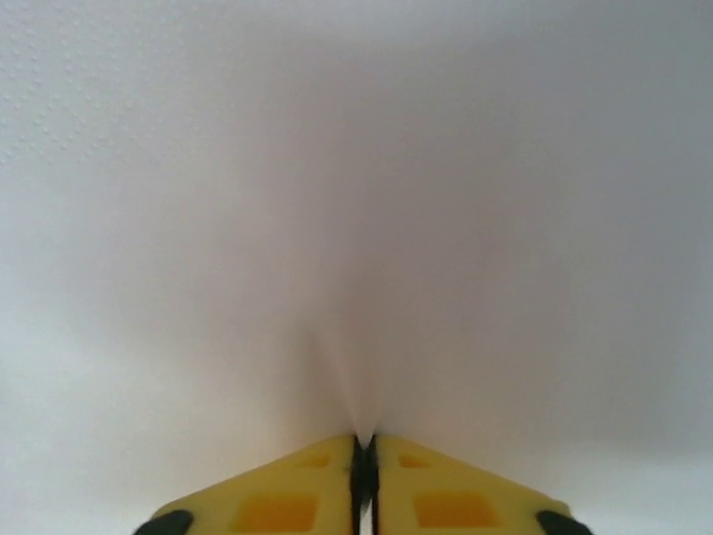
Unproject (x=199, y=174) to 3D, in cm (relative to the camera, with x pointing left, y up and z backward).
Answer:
(2.9, 1.7, -9.0)

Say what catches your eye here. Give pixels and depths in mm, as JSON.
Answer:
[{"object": "white napkin", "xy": [364, 165], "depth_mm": 89}]

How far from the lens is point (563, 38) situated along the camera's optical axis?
0.083 meters

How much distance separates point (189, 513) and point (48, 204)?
0.065m

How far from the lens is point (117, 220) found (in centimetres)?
9.3

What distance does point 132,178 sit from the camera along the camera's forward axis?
9.1 centimetres

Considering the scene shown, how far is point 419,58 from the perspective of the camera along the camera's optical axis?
0.084 m

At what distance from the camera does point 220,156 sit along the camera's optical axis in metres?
0.089

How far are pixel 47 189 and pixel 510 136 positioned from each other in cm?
8.7

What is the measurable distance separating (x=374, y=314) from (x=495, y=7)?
5.9cm

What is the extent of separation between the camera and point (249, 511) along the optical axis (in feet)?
0.224

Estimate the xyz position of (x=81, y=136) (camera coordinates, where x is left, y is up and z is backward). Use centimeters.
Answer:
(5.0, 2.4, -8.9)

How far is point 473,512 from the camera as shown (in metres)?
0.069

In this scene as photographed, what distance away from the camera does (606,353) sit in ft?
0.321

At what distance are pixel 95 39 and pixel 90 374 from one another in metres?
0.065
